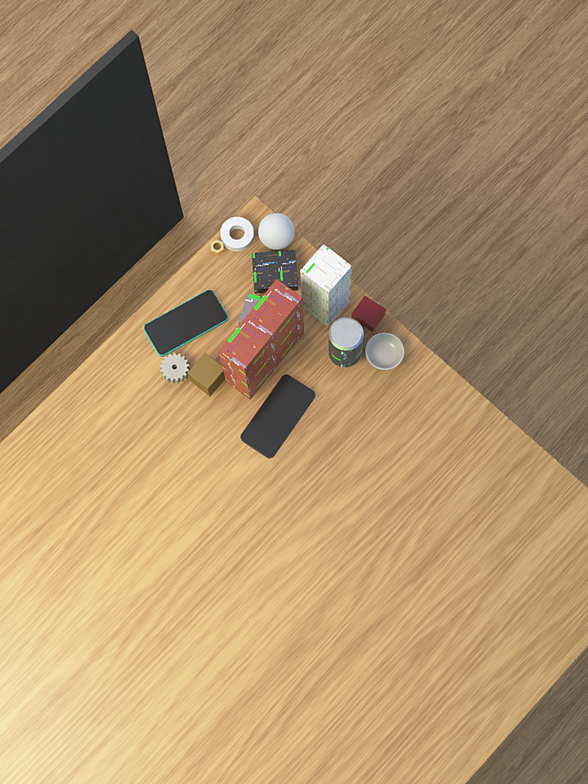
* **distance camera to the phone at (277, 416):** 2.6 metres.
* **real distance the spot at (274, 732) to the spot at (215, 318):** 0.8 metres.
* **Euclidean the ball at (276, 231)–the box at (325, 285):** 0.2 metres.
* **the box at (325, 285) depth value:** 2.5 metres.
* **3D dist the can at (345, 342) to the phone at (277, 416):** 0.2 metres.
